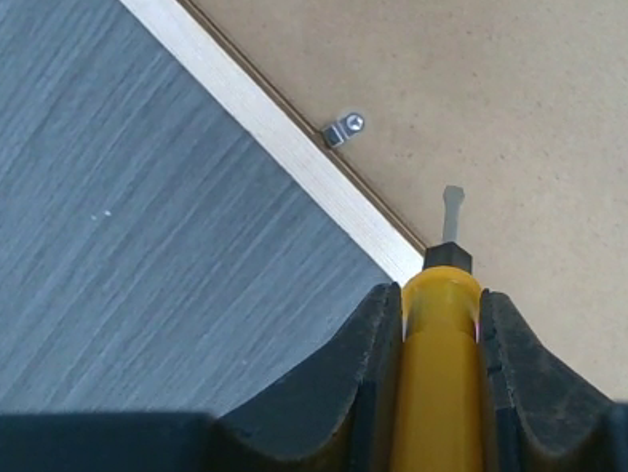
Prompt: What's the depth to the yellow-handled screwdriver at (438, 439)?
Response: Depth: 9 centimetres.

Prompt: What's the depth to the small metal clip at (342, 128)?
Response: Depth: 26 centimetres.

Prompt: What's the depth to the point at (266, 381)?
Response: Depth: 31 centimetres.

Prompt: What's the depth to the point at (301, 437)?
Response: Depth: 7 centimetres.

